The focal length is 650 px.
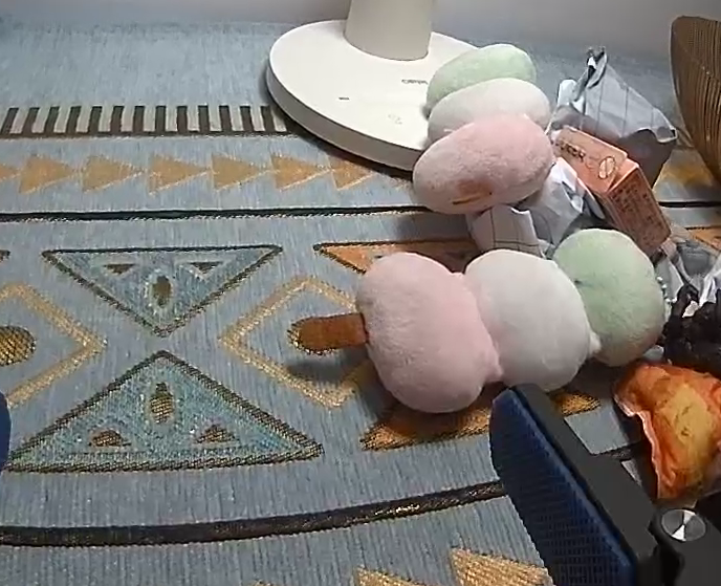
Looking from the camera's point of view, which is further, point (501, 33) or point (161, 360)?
point (501, 33)

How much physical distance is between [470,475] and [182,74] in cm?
25.3

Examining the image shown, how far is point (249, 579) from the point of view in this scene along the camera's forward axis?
146 mm

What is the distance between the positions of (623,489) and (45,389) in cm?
15.3

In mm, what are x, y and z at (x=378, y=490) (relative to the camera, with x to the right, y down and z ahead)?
(6, 55, 173)

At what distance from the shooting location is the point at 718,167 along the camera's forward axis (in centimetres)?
31.0

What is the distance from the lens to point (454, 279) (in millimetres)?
202

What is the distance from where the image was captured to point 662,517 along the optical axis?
8.0 cm

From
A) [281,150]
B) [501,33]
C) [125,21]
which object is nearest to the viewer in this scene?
[281,150]

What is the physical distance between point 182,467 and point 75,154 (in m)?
0.157

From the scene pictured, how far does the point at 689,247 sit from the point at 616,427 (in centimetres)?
10.8

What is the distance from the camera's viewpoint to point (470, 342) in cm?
19.2

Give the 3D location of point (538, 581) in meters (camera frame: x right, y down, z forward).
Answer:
(0.051, 0.079, 0.160)

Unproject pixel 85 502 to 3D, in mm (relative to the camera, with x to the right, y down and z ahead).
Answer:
(-68, 56, 149)

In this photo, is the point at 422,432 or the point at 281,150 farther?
the point at 281,150

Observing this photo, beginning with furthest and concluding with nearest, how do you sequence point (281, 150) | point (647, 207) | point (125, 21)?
point (125, 21), point (281, 150), point (647, 207)

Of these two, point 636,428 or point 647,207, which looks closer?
point 636,428

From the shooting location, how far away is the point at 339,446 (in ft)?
0.593

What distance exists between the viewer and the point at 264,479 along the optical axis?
167mm

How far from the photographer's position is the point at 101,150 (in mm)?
257

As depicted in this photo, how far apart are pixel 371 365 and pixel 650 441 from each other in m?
0.095

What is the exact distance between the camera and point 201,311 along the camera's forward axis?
206 mm

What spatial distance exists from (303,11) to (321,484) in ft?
1.042
